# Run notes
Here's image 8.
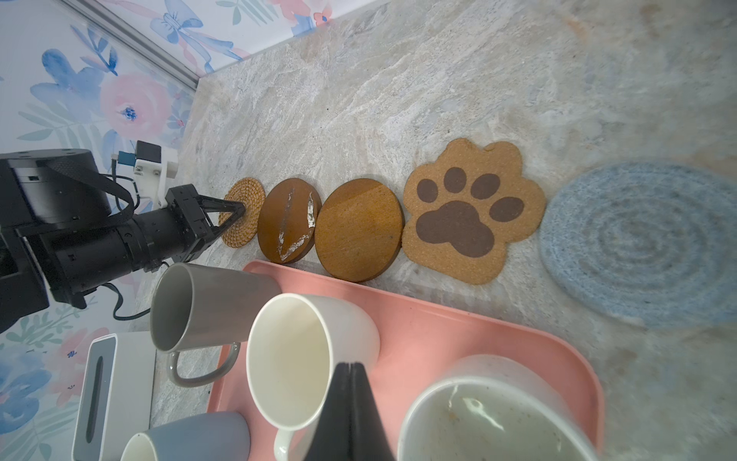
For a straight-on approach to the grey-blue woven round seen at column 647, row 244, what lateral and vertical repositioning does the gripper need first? right by 196 millimetres, up by 4 millimetres
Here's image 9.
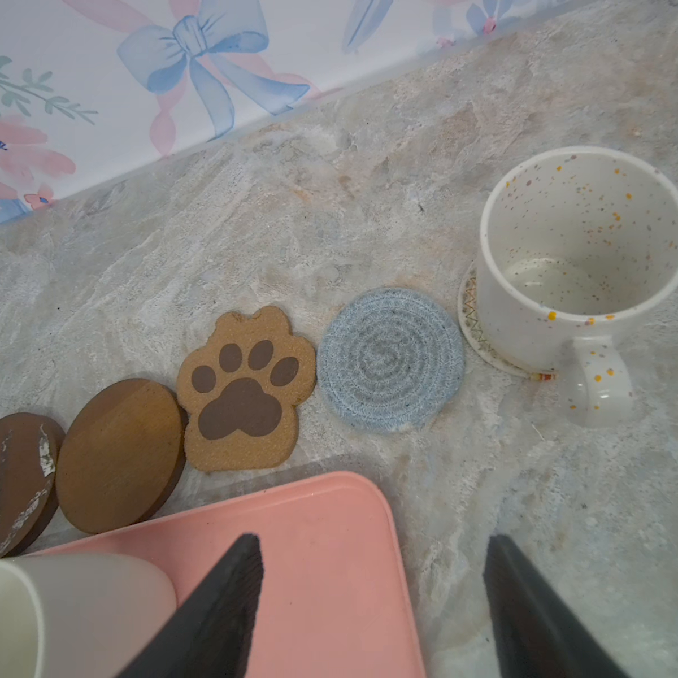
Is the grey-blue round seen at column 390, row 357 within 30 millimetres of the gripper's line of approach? no
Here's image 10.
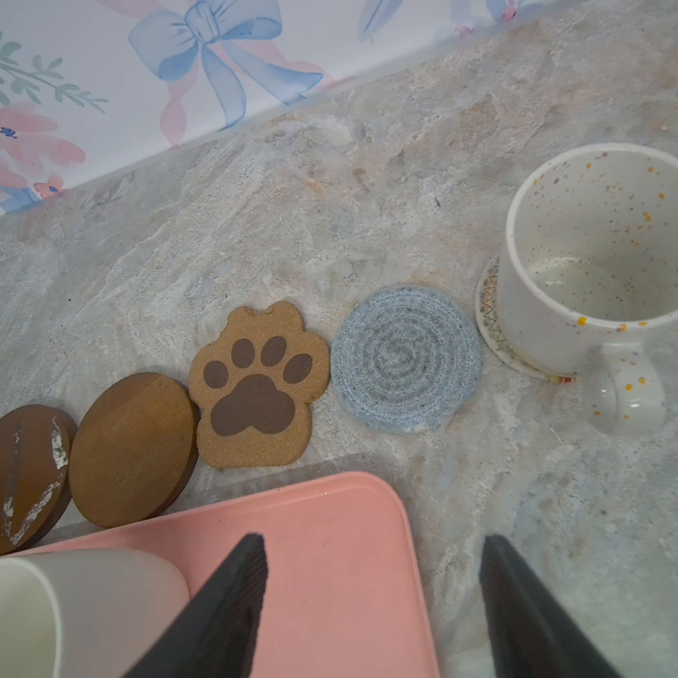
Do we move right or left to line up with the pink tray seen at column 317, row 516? left
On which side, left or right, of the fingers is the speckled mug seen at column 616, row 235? right
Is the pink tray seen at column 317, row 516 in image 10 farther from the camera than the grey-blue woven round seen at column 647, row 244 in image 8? yes
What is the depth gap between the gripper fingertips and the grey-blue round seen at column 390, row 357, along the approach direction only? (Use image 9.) 178 millimetres
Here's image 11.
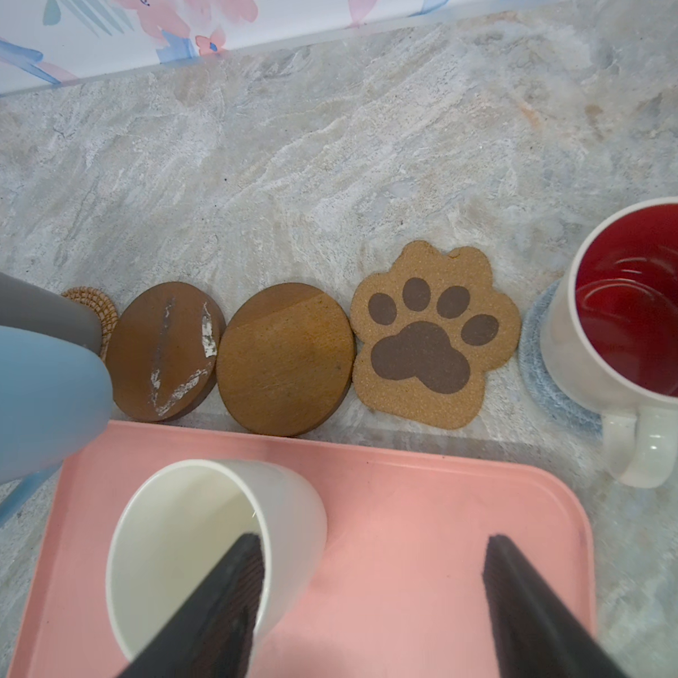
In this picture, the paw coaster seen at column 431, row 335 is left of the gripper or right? right
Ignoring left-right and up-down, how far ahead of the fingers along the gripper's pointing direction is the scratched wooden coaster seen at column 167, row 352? 209 millimetres
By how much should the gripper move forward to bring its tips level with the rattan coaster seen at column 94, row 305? 264 millimetres
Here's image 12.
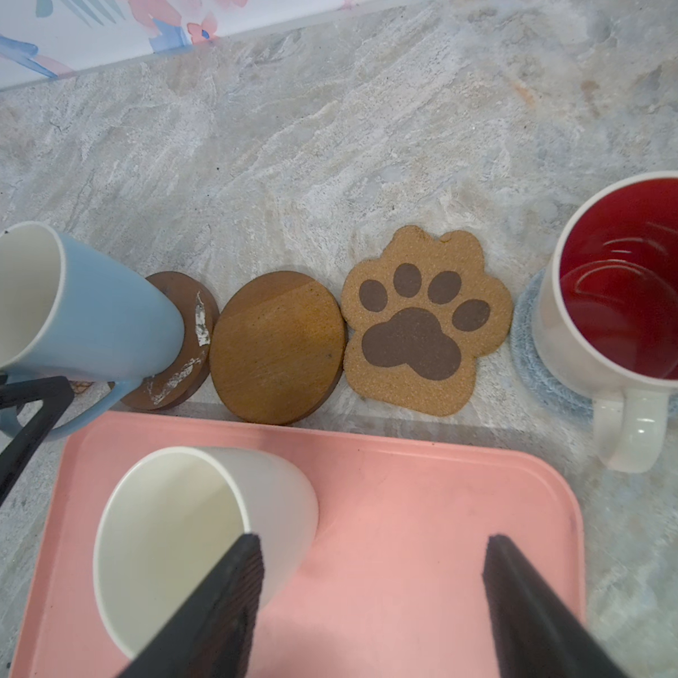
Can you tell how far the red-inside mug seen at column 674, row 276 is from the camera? 203 millimetres
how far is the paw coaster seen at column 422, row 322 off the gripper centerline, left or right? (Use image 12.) right by 37 millimetres
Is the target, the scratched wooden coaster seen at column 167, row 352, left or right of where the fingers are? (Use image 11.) left
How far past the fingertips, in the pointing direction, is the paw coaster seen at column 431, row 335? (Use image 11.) 172 millimetres
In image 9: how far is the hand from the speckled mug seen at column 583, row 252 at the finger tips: 227 millimetres
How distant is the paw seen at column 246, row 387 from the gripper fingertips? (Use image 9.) 221 millimetres
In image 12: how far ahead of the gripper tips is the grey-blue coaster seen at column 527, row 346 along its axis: 146 millimetres
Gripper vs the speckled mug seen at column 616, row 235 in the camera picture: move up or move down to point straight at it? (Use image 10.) up
